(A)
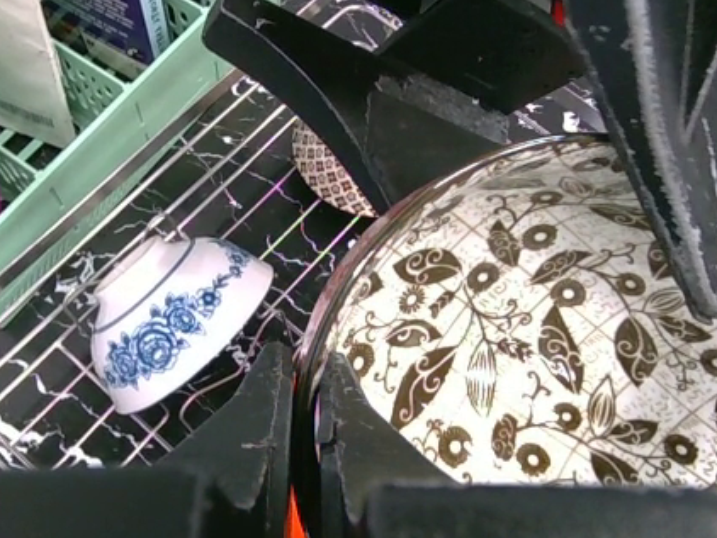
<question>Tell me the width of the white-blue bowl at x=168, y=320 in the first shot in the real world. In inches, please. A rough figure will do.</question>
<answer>4 in</answer>
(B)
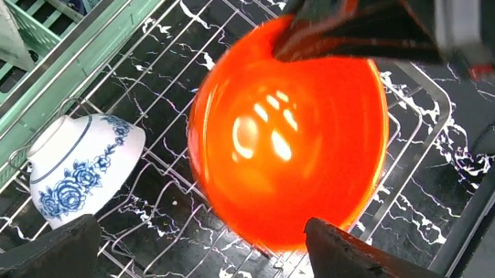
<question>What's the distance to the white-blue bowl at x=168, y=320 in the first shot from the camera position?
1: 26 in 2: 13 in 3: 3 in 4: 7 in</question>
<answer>2: 13 in</answer>
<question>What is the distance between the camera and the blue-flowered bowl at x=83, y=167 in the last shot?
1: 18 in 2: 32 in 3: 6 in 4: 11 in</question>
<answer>4: 11 in</answer>
